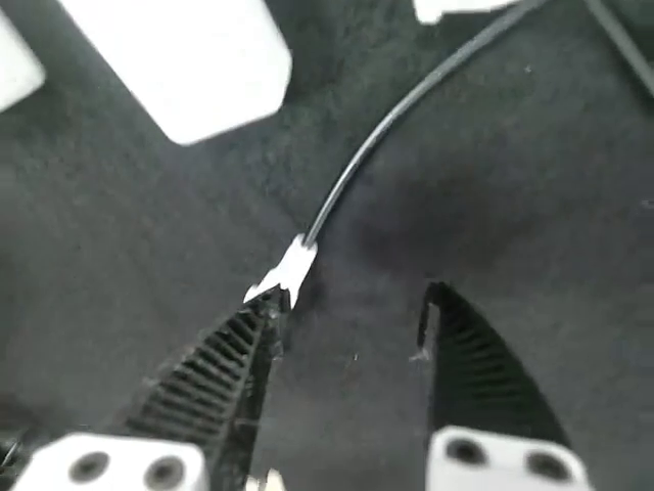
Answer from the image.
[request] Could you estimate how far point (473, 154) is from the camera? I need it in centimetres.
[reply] 12.3
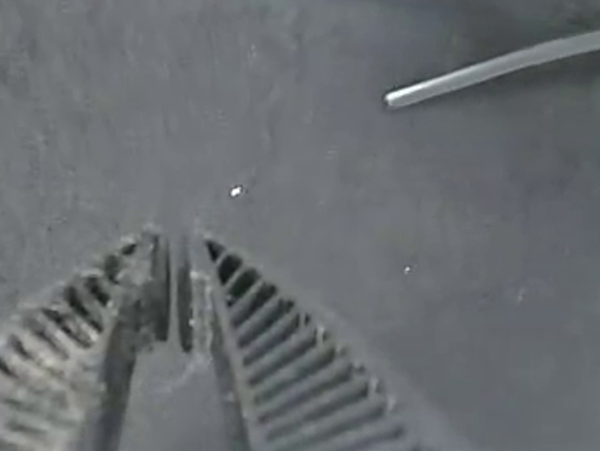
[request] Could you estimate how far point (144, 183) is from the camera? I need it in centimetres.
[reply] 20.5
